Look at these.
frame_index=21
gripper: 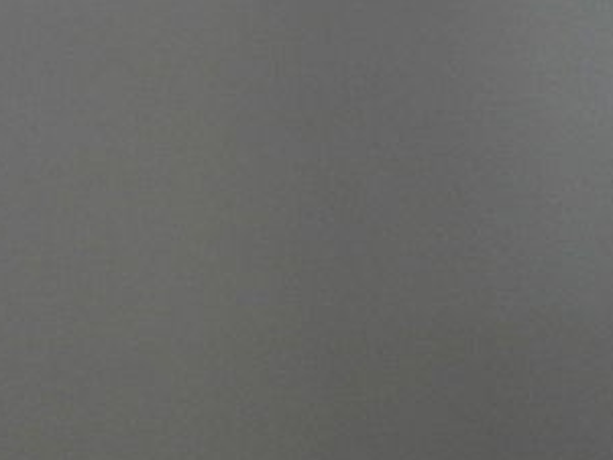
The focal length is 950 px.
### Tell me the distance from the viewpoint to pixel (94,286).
52.0 cm.

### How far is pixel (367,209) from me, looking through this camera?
54.2 cm.

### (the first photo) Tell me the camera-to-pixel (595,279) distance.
53.2 cm.

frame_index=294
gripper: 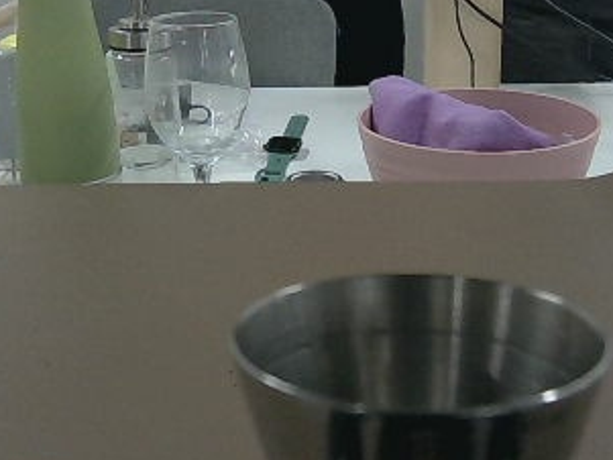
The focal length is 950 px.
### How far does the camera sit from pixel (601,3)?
144.4 cm.

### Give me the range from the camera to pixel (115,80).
79.7 cm.

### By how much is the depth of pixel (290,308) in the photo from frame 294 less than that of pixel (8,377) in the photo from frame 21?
26.8 cm.

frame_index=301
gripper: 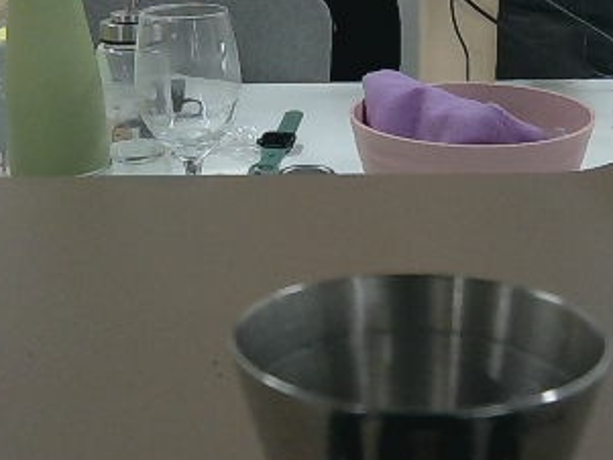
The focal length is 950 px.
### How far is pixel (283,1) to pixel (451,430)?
116.2 cm.

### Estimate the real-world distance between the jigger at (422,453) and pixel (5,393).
24.3 cm.

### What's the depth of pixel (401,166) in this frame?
69.8 cm.

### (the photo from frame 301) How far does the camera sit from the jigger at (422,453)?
17.3 cm.

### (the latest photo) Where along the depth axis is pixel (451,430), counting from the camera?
17.0 cm.

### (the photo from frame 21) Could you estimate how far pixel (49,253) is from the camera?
52.5 cm.

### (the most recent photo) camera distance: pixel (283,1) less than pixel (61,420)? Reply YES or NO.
NO.

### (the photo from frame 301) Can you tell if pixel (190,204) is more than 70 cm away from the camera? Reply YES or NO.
NO.

